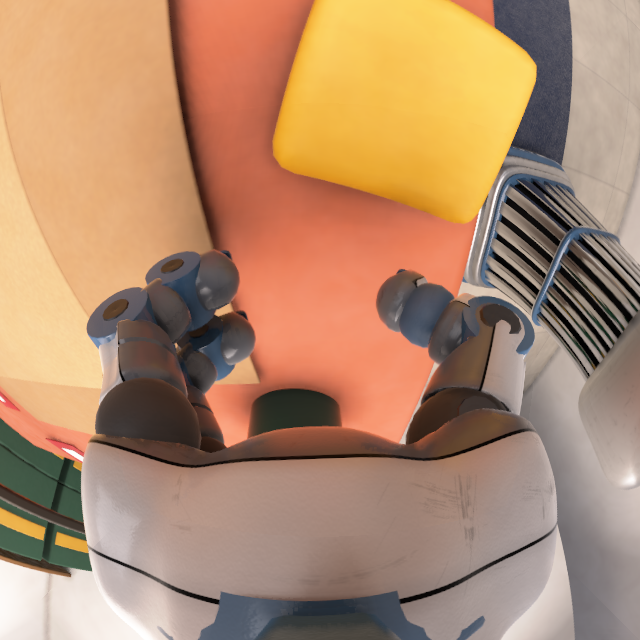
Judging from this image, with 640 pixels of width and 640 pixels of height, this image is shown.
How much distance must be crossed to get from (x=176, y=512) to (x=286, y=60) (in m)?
0.155

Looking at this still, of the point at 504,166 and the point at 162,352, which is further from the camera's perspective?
the point at 504,166

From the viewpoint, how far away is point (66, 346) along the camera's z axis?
188 millimetres

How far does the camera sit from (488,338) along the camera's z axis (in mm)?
67

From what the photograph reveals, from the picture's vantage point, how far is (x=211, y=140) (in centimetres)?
10.9

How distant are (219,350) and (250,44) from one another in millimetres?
139

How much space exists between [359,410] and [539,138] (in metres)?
1.150

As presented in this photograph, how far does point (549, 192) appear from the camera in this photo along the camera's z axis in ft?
1.704

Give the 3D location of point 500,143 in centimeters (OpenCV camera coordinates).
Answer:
(7.6, -7.4, 8.1)

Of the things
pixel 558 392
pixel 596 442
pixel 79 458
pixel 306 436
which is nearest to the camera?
pixel 306 436

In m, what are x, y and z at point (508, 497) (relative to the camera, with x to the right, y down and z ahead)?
(0.029, 0.028, 0.030)

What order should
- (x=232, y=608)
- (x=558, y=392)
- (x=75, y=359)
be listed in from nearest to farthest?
(x=232, y=608) → (x=75, y=359) → (x=558, y=392)

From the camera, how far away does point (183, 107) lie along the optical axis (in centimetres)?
9.4

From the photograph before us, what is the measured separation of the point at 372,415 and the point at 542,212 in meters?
0.664

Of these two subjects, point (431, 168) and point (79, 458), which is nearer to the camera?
point (431, 168)

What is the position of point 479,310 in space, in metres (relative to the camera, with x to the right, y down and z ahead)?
(0.051, -0.003, 0.077)

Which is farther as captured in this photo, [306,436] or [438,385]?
[438,385]

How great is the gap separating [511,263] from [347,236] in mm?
738

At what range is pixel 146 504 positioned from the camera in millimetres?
30

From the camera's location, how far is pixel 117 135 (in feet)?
0.289

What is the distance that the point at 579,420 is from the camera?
120.8 centimetres

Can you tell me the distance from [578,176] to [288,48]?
140.4 centimetres

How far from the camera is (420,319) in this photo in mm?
87
